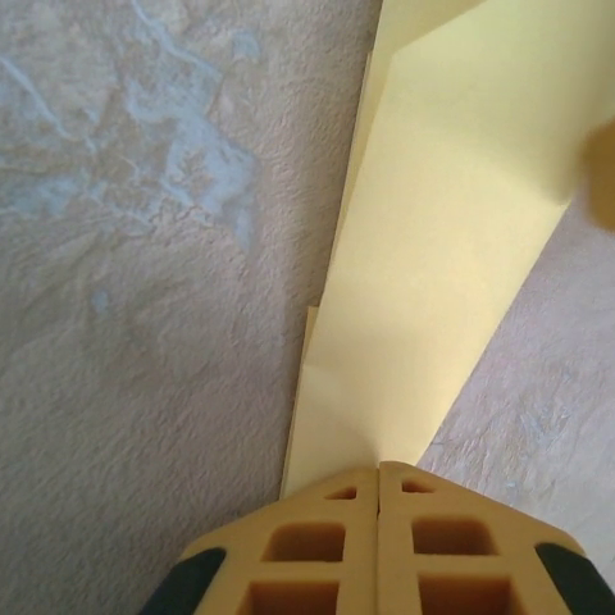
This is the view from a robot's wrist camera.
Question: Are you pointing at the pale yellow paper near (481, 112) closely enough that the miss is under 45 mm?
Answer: no

